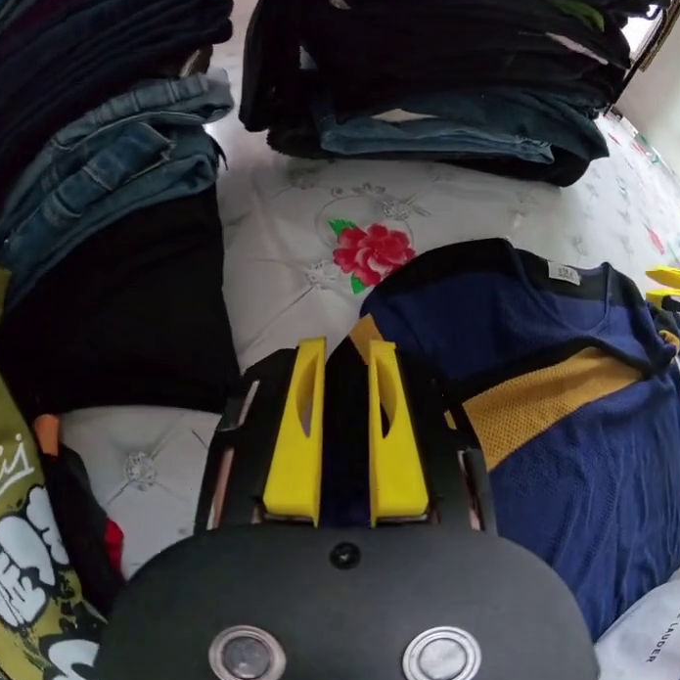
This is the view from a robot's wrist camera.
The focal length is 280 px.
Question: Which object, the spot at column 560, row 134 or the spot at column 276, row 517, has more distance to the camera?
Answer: The spot at column 560, row 134

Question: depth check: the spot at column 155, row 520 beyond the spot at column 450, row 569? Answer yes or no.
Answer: Yes

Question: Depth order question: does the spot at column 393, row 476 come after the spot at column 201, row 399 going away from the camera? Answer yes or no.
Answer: No

